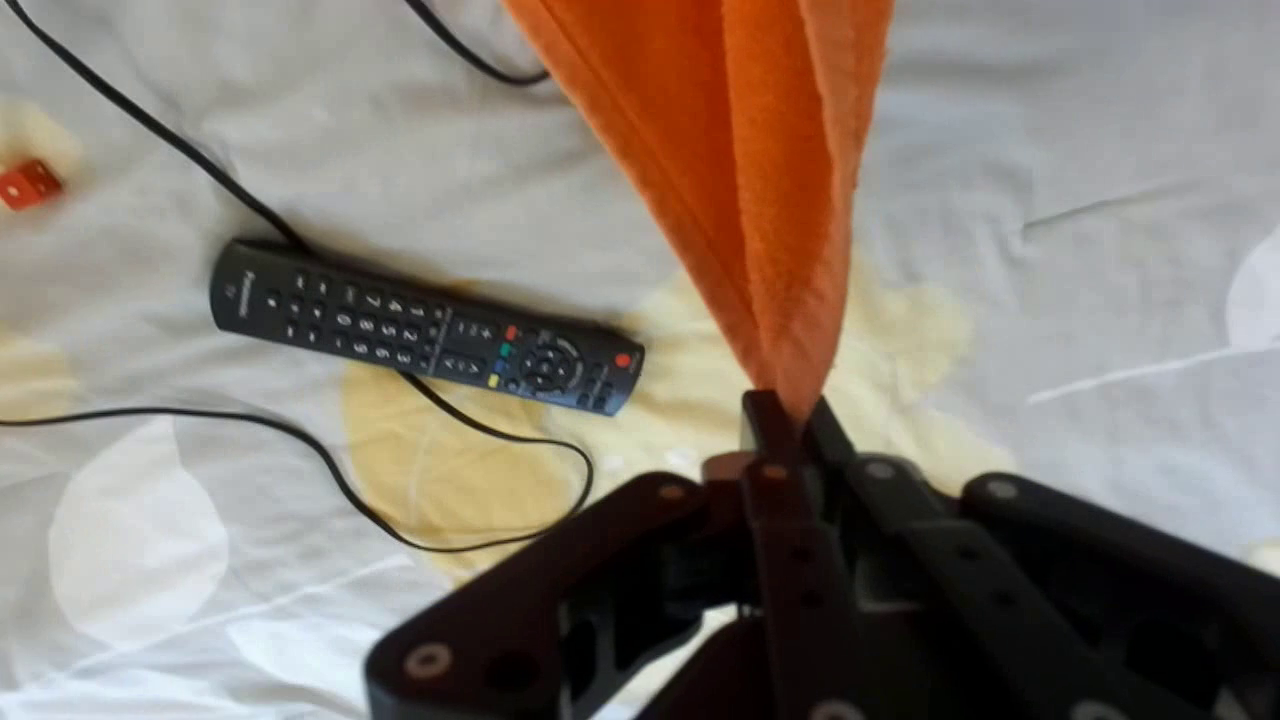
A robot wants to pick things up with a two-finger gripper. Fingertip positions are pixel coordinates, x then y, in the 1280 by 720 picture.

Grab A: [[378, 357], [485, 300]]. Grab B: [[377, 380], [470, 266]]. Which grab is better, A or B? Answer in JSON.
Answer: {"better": "B", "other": "too_narrow"}

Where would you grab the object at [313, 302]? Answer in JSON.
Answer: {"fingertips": [[427, 383], [461, 276]]}

